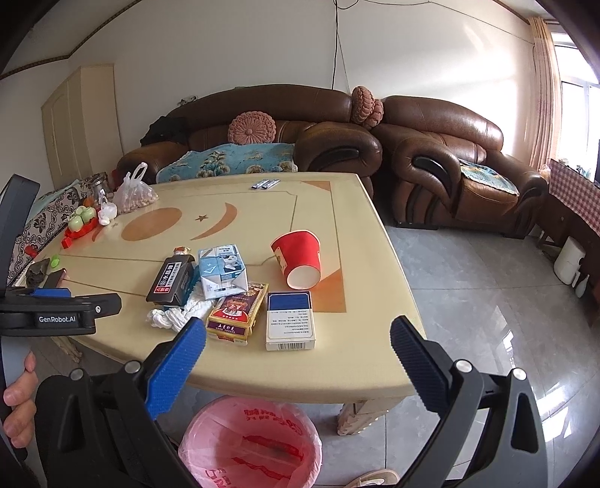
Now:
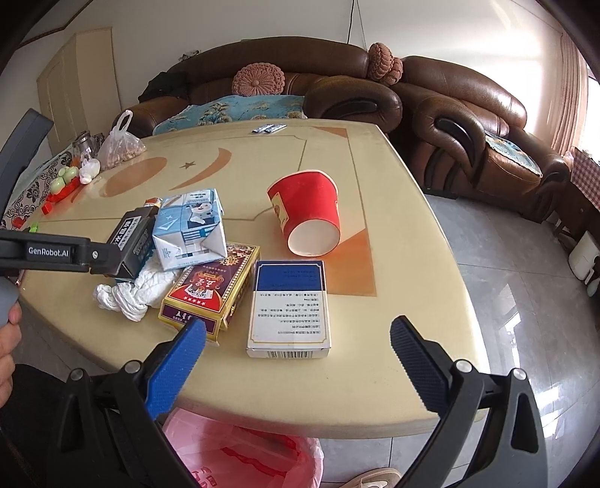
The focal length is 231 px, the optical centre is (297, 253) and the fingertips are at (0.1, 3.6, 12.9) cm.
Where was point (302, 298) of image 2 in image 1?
[297, 313]
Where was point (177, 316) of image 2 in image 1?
[219, 327]
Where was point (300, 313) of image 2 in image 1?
[297, 322]
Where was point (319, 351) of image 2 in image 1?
[309, 342]
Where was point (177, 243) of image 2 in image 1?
[216, 281]
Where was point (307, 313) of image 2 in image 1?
[300, 321]
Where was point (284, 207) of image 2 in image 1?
[283, 257]
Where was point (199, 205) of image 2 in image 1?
[228, 257]
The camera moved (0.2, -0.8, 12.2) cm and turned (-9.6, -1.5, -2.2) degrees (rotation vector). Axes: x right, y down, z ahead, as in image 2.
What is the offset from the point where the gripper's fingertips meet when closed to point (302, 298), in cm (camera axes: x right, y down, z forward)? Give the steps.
In image 1: (297, 313)
Lens distortion: small
Without the rotation = (297, 313) rotated by (9.6, 1.5, 2.2) degrees = (301, 273)
Disparity in y = 273 - 298 = -25 px
Pixels from centre = 273 - 253 = 20 px
Depth = (focal length * move down - pixels from centre * move ahead) / disparity = (231 * (-0.8) - 20 * 12.2) / (-25) = (-184.8 - 244) / (-25) = -428.8 / (-25) = 17.2 cm
Right of the camera = (x - centre x) * depth / focal length = (302 - 297) * 17.2 / 231 = 0.4 cm
Down from the camera = (y - centre y) * depth / focal length = (298 - 253) * 17.2 / 231 = 3.4 cm
Offset = (right, down, depth) - fingertips = (0.4, 3.4, 17.2) - (0.1, 3.6, 12.9) = (0.3, -0.2, 4.3) cm
Would closing now pinch that exact spot? no
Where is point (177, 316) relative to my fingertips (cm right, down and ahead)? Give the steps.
In image 1: (219, 327)
Lens distortion: too large to triangulate
Estimated depth ≈ 16.4 cm
Right of the camera ≈ -9.7 cm
Down from the camera ≈ 5.0 cm
Offset = (right, down, depth) - fingertips = (-9.7, 5.0, 16.4) - (0.1, 3.6, 12.9) = (-9.8, 1.4, 3.5) cm
Would closing now pinch that exact spot? no
